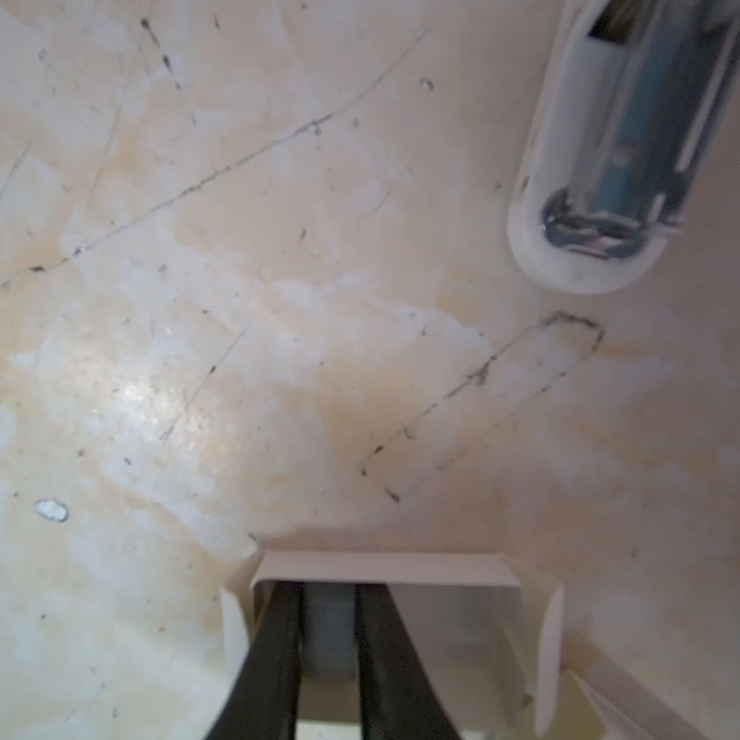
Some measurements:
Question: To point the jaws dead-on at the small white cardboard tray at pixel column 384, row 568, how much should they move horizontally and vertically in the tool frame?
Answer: right: 0.6 inches and up: 0.3 inches

